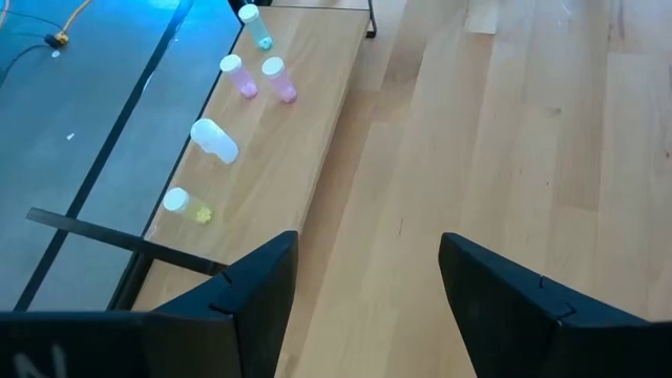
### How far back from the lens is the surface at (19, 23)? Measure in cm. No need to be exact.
224 cm

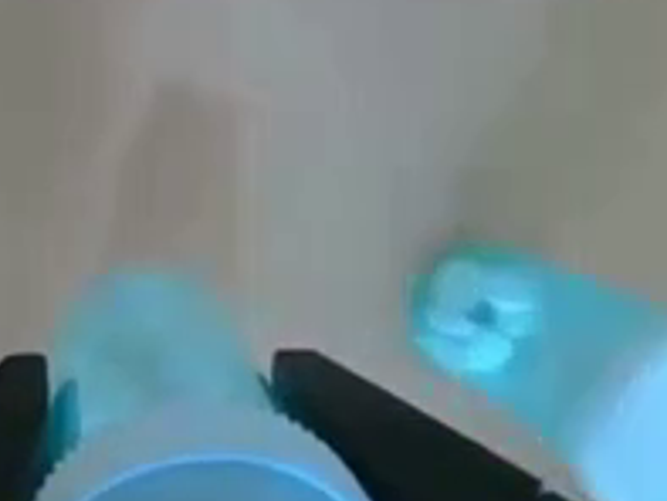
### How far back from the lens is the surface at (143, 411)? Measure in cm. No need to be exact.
8 cm

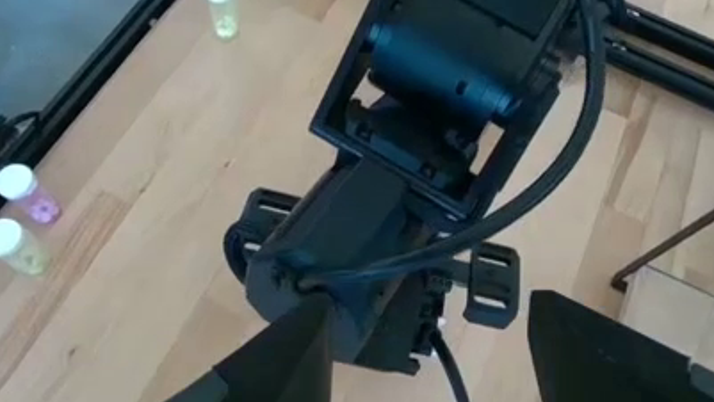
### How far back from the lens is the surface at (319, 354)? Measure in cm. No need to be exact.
8 cm

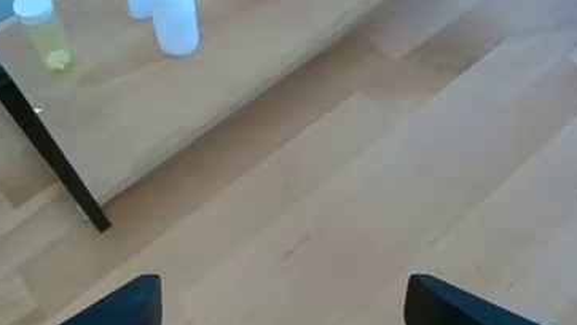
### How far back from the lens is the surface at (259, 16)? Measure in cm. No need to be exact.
45 cm

